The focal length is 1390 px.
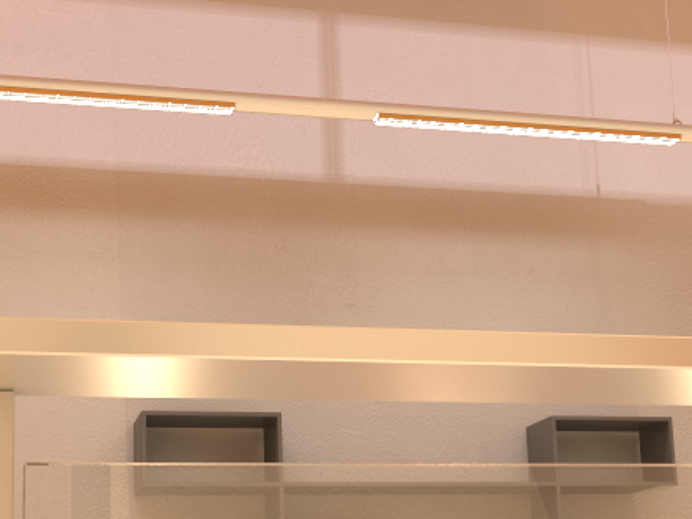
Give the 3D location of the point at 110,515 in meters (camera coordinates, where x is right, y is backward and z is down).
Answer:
(-0.21, -1.25, 0.23)

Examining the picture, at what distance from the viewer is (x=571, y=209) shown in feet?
18.6

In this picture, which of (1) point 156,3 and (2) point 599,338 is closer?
(2) point 599,338

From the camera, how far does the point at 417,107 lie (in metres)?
4.86

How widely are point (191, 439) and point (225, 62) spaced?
148 centimetres

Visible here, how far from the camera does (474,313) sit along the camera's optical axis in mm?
5434

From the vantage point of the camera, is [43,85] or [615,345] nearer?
[615,345]

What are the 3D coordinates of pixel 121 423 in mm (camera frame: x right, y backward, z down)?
(-802, -4960, 588)

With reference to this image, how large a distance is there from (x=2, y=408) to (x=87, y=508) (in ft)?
0.39

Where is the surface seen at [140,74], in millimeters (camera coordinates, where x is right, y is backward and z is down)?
(-774, -5358, -691)

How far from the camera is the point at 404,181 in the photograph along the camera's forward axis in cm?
551

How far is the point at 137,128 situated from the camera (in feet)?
17.4

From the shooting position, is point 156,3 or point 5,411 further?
point 156,3

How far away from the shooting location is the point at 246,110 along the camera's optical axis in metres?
4.79

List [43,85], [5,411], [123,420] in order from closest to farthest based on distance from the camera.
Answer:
[5,411], [43,85], [123,420]

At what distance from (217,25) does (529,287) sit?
1580mm

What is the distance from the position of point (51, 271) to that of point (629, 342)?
404 cm

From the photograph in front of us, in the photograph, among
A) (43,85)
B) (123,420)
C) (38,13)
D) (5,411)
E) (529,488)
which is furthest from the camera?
(38,13)

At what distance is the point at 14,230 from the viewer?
5.06 meters

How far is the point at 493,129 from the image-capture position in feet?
16.4

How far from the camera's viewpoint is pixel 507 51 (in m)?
5.80

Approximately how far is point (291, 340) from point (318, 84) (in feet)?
14.6

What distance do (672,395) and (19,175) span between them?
4074mm
